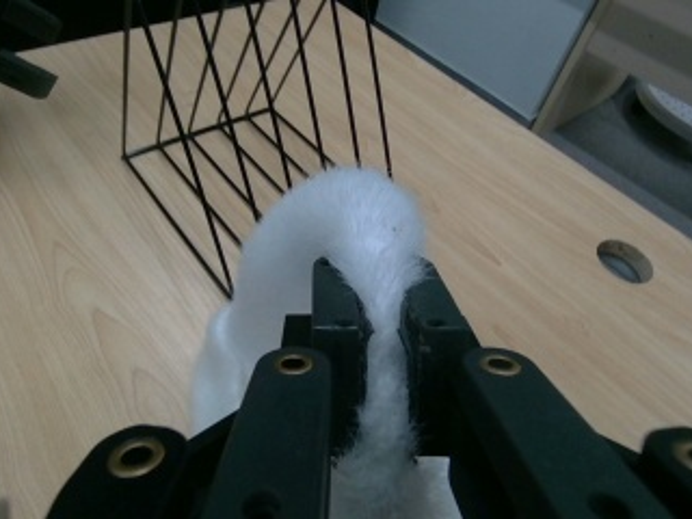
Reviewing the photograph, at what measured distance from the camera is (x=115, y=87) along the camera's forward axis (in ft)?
1.55

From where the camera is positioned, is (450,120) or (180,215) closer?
(180,215)

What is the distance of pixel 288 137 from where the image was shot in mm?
459

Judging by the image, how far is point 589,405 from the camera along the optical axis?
324 millimetres

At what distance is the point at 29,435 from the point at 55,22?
0.35 metres

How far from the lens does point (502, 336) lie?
1.150ft

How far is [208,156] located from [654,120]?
189.9 centimetres

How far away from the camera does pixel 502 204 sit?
44.4cm

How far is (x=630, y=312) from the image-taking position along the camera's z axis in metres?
0.38

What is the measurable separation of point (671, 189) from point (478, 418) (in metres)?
1.78

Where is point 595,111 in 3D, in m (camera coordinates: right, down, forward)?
(0.918, -0.546, 1.755)

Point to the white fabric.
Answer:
(349,232)

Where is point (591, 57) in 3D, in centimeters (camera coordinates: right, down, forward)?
(72.7, -60.0, 141.2)

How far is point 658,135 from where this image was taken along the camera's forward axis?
5.593 ft

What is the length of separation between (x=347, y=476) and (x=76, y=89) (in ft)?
1.68

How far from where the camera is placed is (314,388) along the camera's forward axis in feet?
0.21

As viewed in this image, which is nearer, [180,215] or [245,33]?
[180,215]

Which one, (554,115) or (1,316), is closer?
(1,316)
